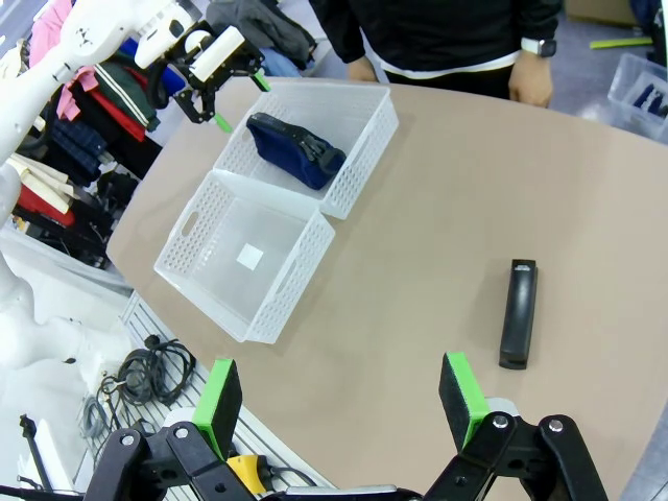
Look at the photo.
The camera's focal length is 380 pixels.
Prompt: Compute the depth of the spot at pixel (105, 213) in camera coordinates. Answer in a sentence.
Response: The distance between the lens and the spot at pixel (105, 213) is 2.637 m.

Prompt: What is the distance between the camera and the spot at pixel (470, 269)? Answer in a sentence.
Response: From where the picture was taken, the spot at pixel (470, 269) is about 0.447 m away.

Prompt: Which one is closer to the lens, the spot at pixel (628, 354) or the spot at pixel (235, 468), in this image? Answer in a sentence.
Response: Out of the spot at pixel (628, 354) and the spot at pixel (235, 468), closest to the camera is the spot at pixel (628, 354).

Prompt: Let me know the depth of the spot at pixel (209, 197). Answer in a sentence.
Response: The depth at the spot at pixel (209, 197) is 0.678 m.

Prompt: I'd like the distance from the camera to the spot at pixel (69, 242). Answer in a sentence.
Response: The distance from the camera to the spot at pixel (69, 242) is 1.929 m.

